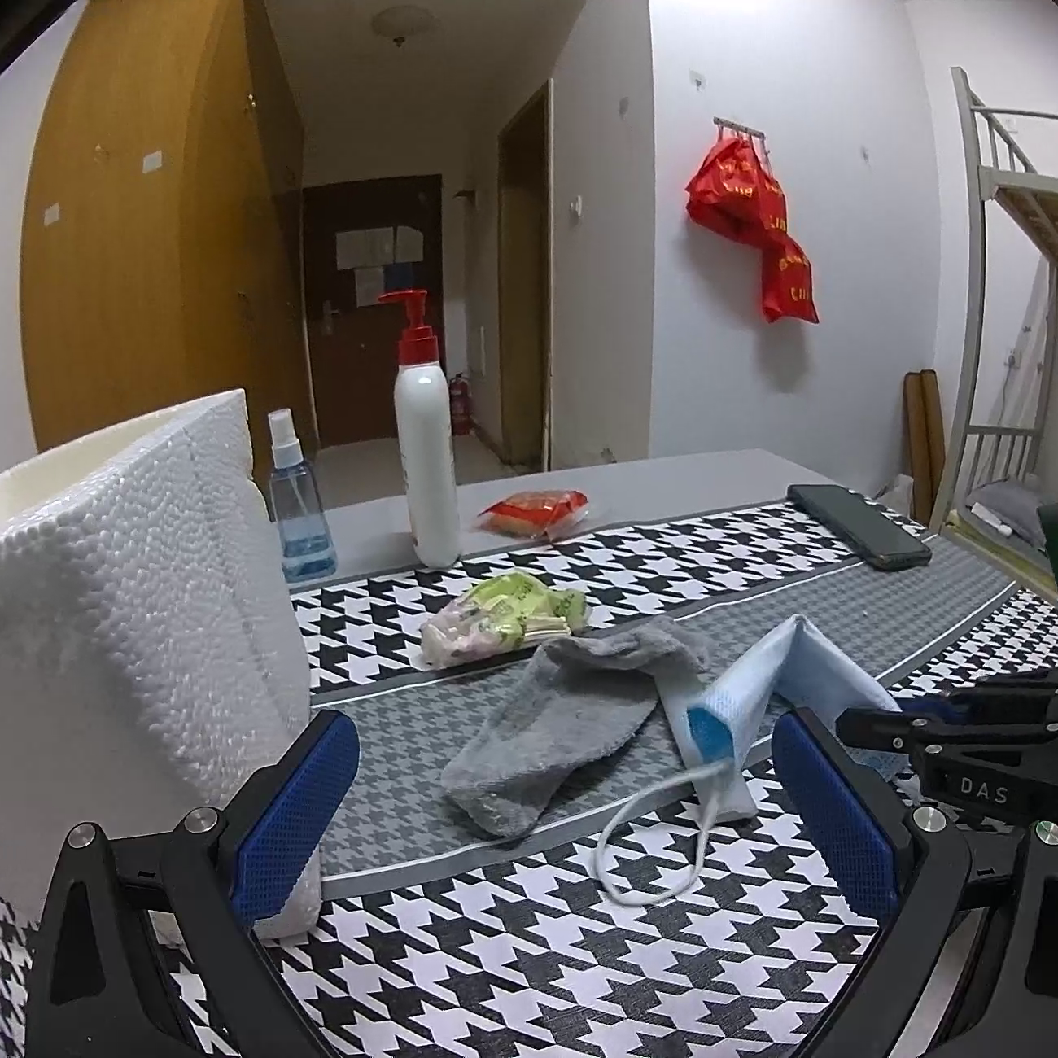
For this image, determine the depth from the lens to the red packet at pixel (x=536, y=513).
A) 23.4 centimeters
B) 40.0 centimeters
B

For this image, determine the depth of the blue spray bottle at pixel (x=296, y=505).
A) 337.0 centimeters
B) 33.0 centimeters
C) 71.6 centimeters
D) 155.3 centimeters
B

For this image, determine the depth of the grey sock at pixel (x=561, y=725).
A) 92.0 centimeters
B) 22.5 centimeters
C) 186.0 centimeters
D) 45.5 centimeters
B

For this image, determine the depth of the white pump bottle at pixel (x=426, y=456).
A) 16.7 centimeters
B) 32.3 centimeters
B

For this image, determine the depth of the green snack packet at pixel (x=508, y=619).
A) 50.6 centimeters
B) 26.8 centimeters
B

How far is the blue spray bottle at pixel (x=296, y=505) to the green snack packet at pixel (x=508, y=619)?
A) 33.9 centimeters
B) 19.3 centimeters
B

